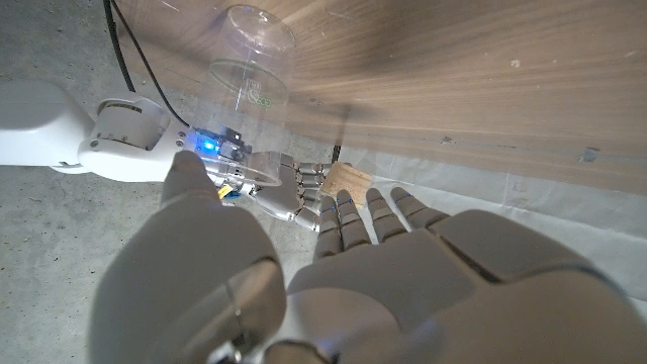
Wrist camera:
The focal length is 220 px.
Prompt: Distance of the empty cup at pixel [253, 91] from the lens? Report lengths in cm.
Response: 18.7cm

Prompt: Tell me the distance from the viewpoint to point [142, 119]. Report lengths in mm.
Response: 256mm

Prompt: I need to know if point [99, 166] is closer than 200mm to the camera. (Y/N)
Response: N

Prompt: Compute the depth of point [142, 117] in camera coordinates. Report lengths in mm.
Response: 258mm

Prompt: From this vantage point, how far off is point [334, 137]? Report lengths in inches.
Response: 30.4in

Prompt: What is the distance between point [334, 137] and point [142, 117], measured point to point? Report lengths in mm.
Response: 582mm

